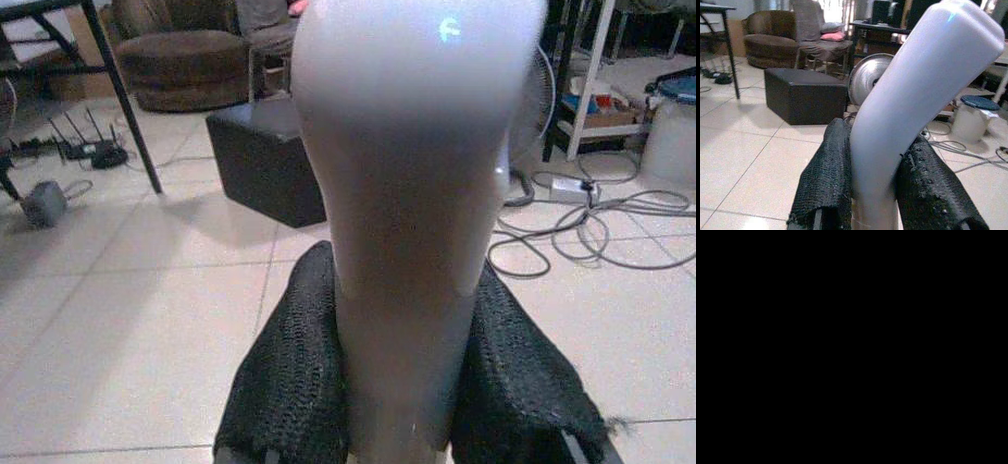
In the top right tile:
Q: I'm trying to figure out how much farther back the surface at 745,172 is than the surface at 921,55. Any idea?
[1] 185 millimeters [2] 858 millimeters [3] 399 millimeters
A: 2
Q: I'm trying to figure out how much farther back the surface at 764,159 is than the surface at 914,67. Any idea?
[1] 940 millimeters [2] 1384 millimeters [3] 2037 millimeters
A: 1
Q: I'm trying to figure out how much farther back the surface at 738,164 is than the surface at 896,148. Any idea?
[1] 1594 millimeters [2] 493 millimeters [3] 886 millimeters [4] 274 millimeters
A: 3
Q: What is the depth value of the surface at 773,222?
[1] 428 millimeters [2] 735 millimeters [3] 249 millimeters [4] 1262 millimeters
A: 2
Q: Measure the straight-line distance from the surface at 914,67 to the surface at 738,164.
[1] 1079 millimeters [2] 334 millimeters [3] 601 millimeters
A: 1
